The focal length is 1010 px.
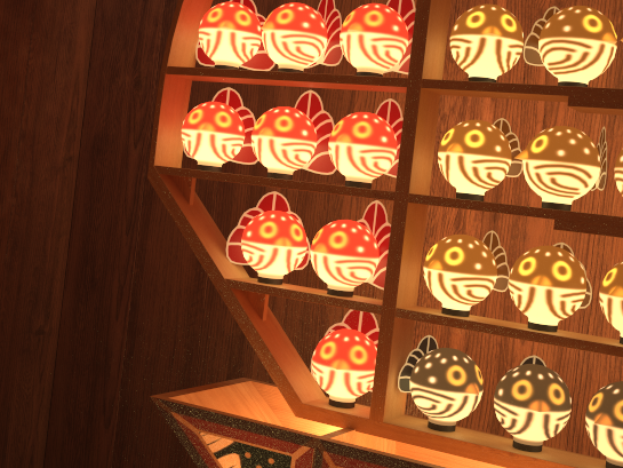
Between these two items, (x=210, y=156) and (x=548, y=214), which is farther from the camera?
(x=210, y=156)

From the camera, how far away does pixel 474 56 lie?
186 centimetres

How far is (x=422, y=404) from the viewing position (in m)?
1.91

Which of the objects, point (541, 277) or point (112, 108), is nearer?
point (541, 277)

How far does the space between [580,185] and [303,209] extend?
1.09m

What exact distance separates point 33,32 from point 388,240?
1.43 metres

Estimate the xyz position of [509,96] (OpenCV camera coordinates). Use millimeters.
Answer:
(373, -259, 1897)

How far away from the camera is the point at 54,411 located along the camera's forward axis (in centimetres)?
318

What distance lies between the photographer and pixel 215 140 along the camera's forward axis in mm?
2153

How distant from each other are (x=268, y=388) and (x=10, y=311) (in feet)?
3.42

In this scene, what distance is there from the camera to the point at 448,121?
256 centimetres

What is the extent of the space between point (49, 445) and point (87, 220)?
714mm

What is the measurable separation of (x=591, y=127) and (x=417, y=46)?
26.0 inches

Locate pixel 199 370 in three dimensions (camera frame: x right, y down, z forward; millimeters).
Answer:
(-321, 389, 2918)

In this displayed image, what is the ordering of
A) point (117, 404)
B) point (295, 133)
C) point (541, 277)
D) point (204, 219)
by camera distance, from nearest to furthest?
point (541, 277)
point (295, 133)
point (204, 219)
point (117, 404)

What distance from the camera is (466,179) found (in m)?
1.88

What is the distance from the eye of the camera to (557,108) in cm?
242

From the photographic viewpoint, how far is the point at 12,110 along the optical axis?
114 inches

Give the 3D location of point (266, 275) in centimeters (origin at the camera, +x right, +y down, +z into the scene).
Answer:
(-9, 9, 212)

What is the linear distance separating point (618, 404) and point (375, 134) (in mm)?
672

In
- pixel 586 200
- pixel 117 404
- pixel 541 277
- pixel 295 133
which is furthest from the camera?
pixel 117 404

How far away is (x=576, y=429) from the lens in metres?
2.39

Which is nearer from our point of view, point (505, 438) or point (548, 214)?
point (548, 214)
